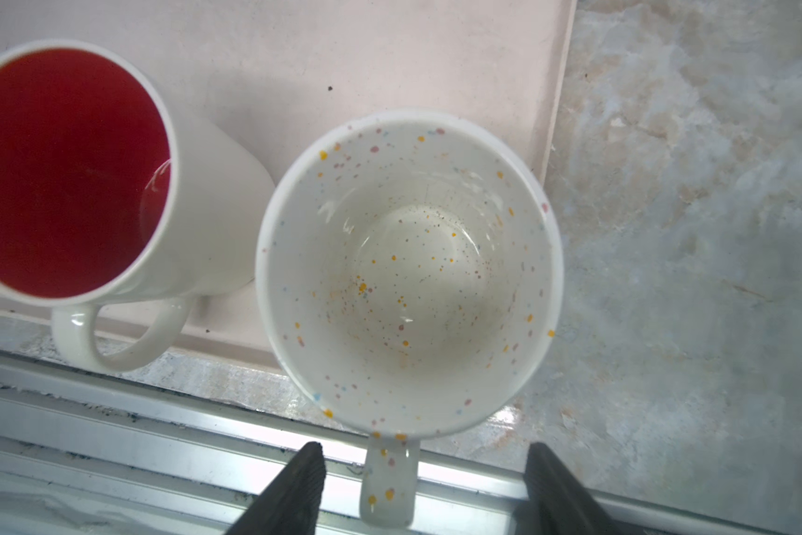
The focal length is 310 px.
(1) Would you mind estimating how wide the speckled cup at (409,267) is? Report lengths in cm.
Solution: 8.7cm.
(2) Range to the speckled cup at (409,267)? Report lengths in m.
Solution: 0.182m.
